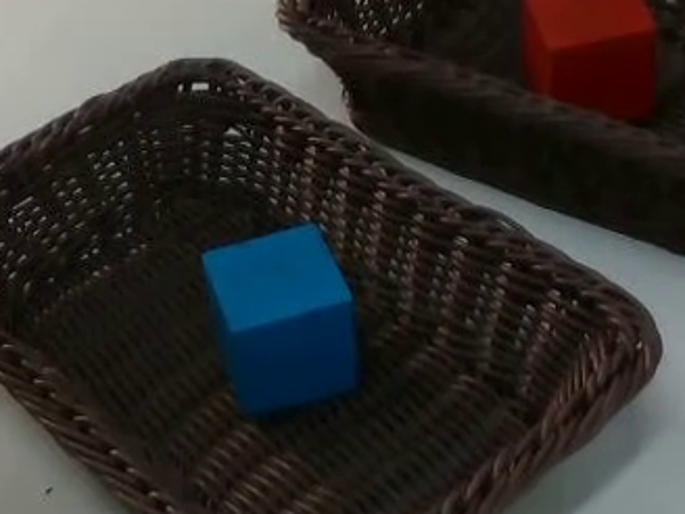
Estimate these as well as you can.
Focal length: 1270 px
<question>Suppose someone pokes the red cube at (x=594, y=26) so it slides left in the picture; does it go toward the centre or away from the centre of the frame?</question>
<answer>toward the centre</answer>
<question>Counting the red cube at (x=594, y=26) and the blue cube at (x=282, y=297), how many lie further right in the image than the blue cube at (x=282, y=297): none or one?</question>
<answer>one</answer>
